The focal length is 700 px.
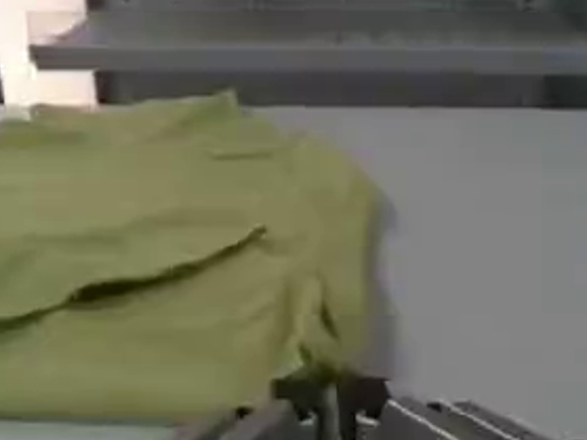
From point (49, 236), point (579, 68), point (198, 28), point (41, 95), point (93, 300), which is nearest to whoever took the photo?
point (93, 300)

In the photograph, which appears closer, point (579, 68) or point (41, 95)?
point (579, 68)

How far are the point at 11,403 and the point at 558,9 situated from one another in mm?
1320

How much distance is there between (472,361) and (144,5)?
4.119ft

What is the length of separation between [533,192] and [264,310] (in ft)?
0.62

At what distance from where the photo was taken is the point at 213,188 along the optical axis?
0.40 metres

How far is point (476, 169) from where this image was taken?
1.387ft

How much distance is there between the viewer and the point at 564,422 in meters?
0.22

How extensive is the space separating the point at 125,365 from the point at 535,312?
6.35 inches

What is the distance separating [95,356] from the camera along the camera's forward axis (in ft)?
0.83

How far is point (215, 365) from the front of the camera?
0.25m

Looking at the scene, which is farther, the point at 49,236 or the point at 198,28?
the point at 198,28

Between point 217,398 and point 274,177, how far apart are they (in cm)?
19.9

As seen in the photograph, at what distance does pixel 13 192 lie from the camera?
1.309ft

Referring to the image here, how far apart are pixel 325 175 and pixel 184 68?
2.409 ft

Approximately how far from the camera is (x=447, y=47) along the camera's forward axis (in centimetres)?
105.6

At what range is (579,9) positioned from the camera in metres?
1.25

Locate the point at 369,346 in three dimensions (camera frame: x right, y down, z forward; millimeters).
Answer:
(28, 47, 259)

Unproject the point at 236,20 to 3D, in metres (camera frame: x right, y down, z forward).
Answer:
(-0.099, -0.349, 1.236)

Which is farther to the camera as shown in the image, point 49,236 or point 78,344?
point 49,236

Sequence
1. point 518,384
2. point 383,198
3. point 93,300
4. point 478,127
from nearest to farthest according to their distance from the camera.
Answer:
1. point 518,384
2. point 93,300
3. point 383,198
4. point 478,127

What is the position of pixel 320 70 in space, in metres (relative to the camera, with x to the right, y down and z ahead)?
(0.042, -0.226, 1.068)

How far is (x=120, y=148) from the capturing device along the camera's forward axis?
0.47m
